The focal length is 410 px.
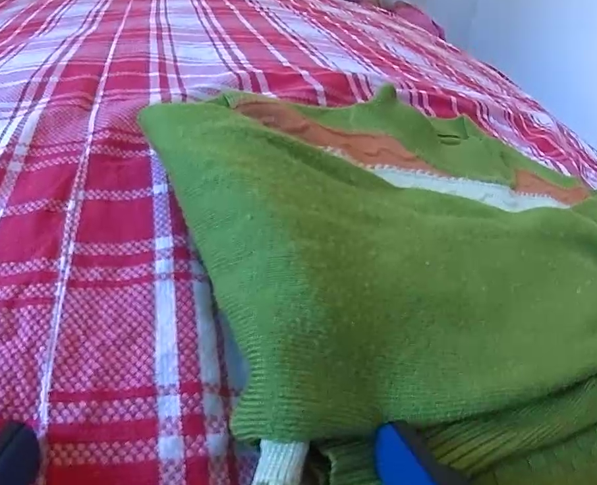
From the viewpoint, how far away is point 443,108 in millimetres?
349

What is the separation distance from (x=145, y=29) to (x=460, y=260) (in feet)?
1.326

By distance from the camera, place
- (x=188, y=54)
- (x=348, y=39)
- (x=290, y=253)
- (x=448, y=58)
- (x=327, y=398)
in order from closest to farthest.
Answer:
(x=327, y=398)
(x=290, y=253)
(x=188, y=54)
(x=348, y=39)
(x=448, y=58)

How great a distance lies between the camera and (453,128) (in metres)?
0.308

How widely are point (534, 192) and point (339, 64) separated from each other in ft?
0.726

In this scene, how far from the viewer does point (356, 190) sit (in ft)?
0.561

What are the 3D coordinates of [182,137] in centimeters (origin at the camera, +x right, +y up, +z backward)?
(-4.5, 4.4, -15.7)

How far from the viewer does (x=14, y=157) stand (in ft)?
0.543

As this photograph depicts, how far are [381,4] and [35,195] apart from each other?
1.669 meters

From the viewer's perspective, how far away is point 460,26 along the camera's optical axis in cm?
158.1

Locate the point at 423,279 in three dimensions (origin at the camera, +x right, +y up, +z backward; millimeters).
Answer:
(41, -11, -128)

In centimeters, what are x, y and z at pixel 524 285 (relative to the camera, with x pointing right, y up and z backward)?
(9.3, -1.3, -14.6)

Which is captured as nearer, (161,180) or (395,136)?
(161,180)

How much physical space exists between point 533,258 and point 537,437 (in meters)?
0.086

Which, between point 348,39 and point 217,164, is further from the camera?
point 348,39

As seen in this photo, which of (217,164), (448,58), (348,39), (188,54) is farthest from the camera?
(448,58)

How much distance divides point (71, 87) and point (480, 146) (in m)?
0.292

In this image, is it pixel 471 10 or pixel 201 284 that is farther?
pixel 471 10

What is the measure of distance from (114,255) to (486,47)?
196.0 centimetres

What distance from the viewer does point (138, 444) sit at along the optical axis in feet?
0.289

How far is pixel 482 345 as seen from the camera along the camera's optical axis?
0.115 meters

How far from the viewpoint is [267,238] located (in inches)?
4.66

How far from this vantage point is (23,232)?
0.428ft
